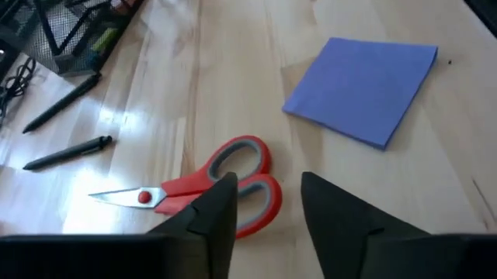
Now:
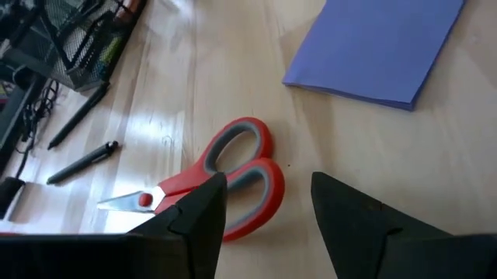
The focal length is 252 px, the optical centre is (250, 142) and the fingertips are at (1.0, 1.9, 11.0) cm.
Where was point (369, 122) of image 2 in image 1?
[351, 154]
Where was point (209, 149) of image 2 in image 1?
[213, 159]
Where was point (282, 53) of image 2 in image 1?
[283, 80]
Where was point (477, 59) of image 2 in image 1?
[431, 120]
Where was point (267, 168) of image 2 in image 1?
[269, 183]
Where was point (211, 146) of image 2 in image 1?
[215, 156]
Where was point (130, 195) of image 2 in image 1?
[127, 191]
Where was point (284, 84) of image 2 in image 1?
[284, 111]
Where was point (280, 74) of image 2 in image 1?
[280, 101]
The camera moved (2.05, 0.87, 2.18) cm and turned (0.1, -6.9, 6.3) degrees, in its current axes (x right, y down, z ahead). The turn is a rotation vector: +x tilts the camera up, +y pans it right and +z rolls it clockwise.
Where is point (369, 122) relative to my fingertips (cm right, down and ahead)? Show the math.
Match in image 1: (351, 154)
Lens distortion: small
Without the rotation = (351, 154) rotated by (-0.1, 6.9, -6.3) degrees = (389, 142)
Shift in x = 389 − 369 = 20 px
Pixels from centre = 389 − 250 = 139 px
Depth = (focal length × move right − pixels from centre × move ahead) ÷ shift = (252 × 2.05 − 139 × 2.18) ÷ 20 = (516.6 − 303.02) ÷ 20 = 213.58 ÷ 20 = 10.7 cm
Right of the camera = (x − centre x) × depth ÷ focal length = (369 − 250) × 10.7 ÷ 252 = 5.1 cm
Down from the camera = (y − centre y) × depth ÷ focal length = (122 − 142) × 10.7 ÷ 252 = -0.8 cm
Offset = (right, down, depth) − fingertips = (5.1, -0.8, 10.7) − (1.0, 1.9, 11.0) = (4.1, -2.7, -0.3) cm
Between the fingers? no
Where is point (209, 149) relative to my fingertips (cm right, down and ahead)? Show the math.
Match in image 1: (213, 159)
Lens distortion: small
Without the rotation = (213, 159) rotated by (-0.1, 6.9, -6.3) degrees = (246, 162)
Shift in x = 246 − 209 = 37 px
Pixels from centre = 246 − 250 = -4 px
Depth = (focal length × move right − pixels from centre × move ahead) ÷ shift = (252 × 2.05 − (-4) × 2.18) ÷ 37 = (516.6 − (-8.72)) ÷ 37 = 525.32 ÷ 37 = 14.2 cm
Right of the camera = (x − centre x) × depth ÷ focal length = (209 − 250) × 14.2 ÷ 252 = -2.3 cm
Down from the camera = (y − centre y) × depth ÷ focal length = (149 − 142) × 14.2 ÷ 252 = 0.4 cm
Offset = (right, down, depth) − fingertips = (-2.3, 0.4, 14.2) − (1.0, 1.9, 11.0) = (-3.3, -1.5, 3.2) cm
Between the fingers? no
